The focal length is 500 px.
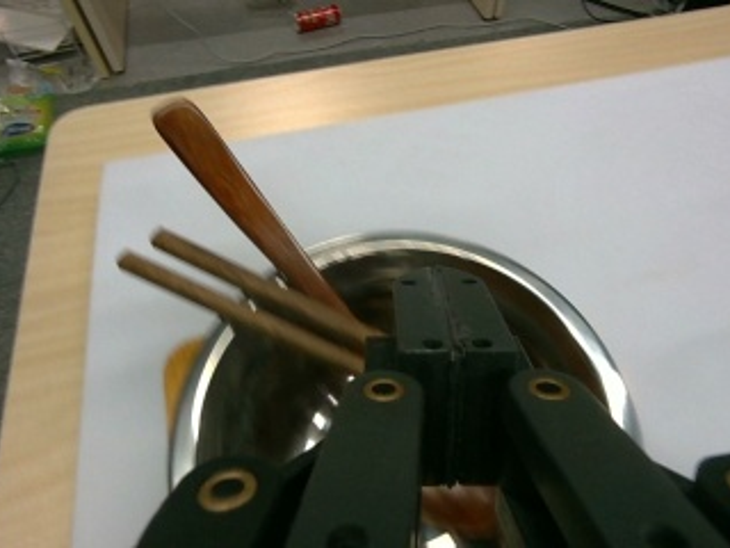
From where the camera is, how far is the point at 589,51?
0.370 m

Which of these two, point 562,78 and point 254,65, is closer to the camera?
point 562,78

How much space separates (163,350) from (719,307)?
0.252m

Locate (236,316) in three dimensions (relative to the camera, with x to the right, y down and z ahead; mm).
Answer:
(-40, 13, 158)

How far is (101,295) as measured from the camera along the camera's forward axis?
0.235 meters

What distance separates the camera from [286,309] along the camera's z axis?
0.541 ft

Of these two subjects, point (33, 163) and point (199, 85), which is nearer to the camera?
point (33, 163)

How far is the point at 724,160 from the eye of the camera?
0.271 m

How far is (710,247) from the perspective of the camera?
23.7cm

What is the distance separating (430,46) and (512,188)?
1.458 m

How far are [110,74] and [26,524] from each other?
1.572 metres

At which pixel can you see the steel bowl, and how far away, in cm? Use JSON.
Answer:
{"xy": [562, 309], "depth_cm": 16.4}

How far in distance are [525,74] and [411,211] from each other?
0.177 m

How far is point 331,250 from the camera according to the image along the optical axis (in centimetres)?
18.2

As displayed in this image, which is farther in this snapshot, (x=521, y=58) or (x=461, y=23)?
(x=461, y=23)

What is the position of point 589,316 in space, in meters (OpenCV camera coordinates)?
(0.102, 0.019, 0.218)

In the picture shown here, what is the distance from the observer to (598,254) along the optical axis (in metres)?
0.237

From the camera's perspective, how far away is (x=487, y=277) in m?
0.178

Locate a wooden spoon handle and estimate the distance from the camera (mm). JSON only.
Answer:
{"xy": [242, 199], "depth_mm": 173}
